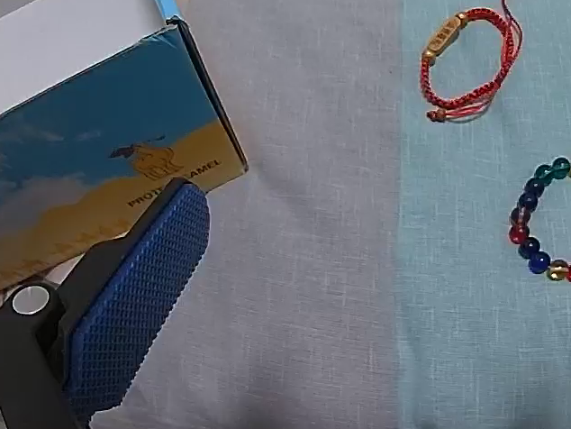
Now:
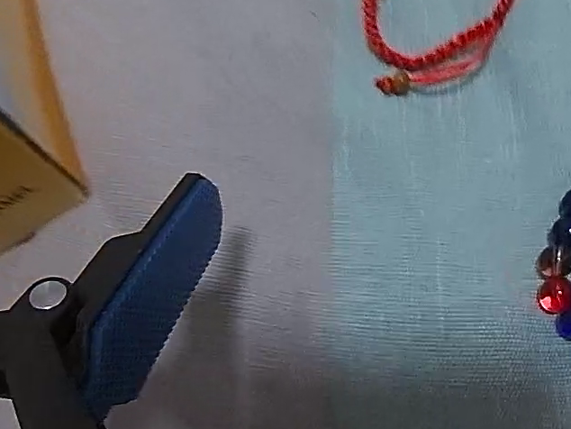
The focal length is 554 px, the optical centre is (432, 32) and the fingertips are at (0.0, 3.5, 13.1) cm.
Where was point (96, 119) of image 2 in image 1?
[250, 125]
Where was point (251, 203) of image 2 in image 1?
[352, 175]
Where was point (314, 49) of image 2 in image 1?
[390, 92]
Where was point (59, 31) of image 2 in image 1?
[220, 70]
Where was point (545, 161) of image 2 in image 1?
[519, 162]
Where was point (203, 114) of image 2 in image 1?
[322, 125]
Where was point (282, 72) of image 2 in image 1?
[371, 105]
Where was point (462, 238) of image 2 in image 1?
[470, 198]
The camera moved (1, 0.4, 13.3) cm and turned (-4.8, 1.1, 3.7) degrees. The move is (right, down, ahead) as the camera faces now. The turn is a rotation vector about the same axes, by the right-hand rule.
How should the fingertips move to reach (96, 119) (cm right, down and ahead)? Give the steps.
Match in image 1: (250, 125)
Lens distortion: too large to triangulate
Depth by eye: about 16.2 cm
Right of the camera: about -11.4 cm
Down from the camera: about 3.0 cm
From the fingertips = (right, down, depth) - fingertips = (-11.4, 3.0, 16.2) - (0.0, 3.5, 13.1) = (-11.4, -0.5, 3.1) cm
Is that point where the fingertips would close? no
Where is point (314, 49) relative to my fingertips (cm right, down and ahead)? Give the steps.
Match in image 1: (390, 92)
Lens distortion: small
Corrected for the turn = (390, 92) rotated by (4.8, -1.1, -3.7) degrees = (382, 48)
Parallax in x = 382 - 314 = 68 px
Pixels from centre = 382 - 432 = -50 px
Depth = (focal length * move right - pixels from centre * move ahead) / parallax = (554 * 1 - (-50) * 13.3) / 68 = (554 - (-665)) / 68 = 1219 / 68 = 17.9 cm
Right of the camera = (x - centre x) * depth / focal length = (314 - 432) * 17.9 / 554 = -3.8 cm
Down from the camera = (y - centre y) * depth / focal length = (49 - 32) * 17.9 / 554 = 0.5 cm
From the fingertips = (right, down, depth) - fingertips = (-3.8, 0.5, 17.9) - (0.0, 3.5, 13.1) = (-3.8, -3.0, 4.8) cm
Is that point where the fingertips would close? no
